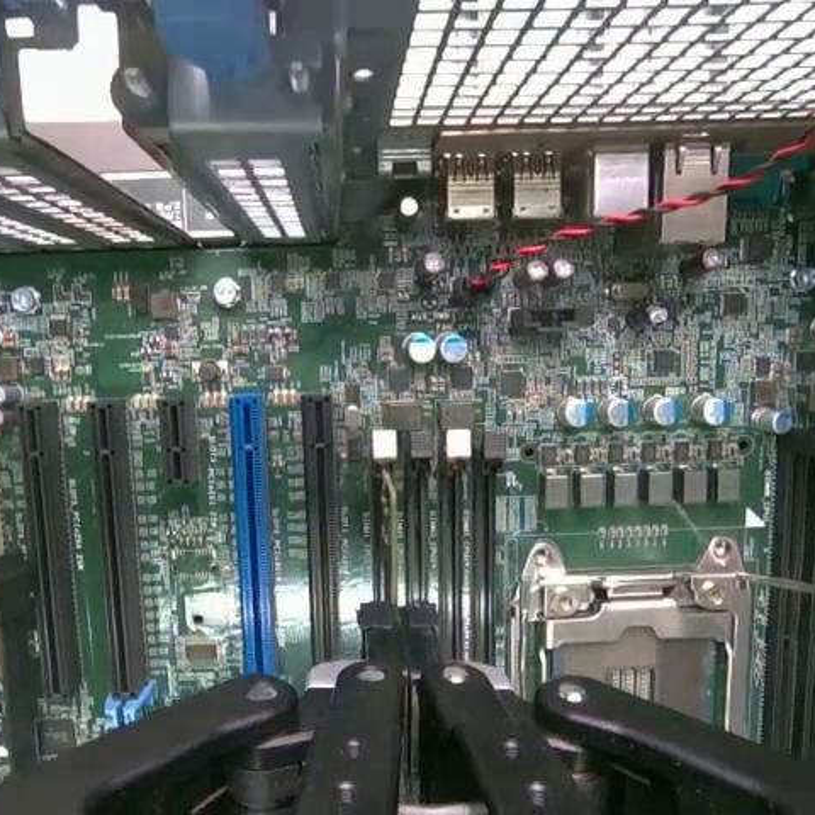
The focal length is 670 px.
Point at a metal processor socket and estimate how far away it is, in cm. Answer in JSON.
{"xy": [659, 635], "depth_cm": 20.5}
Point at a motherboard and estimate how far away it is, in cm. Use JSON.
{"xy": [218, 450], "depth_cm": 20.1}
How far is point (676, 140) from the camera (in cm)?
16.4
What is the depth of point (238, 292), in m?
0.195
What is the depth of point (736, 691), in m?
0.212
